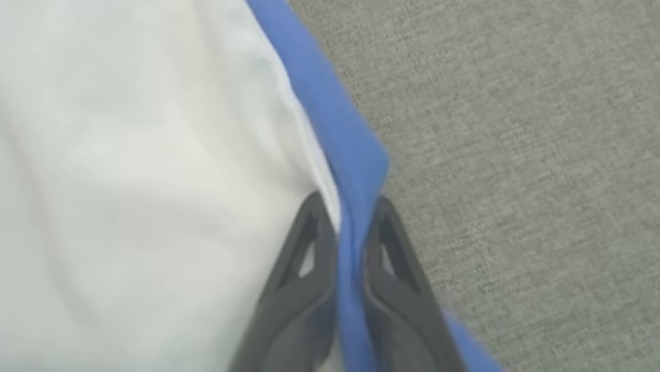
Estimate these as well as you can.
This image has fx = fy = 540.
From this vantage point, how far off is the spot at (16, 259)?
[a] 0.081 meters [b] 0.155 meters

[b] 0.155 meters

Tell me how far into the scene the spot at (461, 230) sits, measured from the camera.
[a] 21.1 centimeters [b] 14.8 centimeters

[b] 14.8 centimeters

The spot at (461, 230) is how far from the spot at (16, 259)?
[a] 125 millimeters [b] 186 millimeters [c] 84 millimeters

[a] 125 millimeters

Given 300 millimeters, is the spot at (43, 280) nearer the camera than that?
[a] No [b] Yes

[b] Yes

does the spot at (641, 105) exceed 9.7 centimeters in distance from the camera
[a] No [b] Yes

[b] Yes

